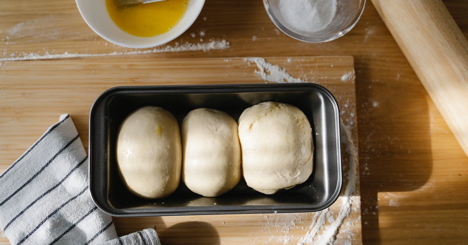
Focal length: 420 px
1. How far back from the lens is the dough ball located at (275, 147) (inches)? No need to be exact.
17
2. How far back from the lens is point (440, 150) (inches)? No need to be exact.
20
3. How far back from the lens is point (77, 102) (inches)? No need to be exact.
19
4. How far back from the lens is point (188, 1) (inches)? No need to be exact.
19
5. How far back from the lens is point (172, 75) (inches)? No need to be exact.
19
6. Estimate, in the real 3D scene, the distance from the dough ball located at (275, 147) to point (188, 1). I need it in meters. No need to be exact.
0.20
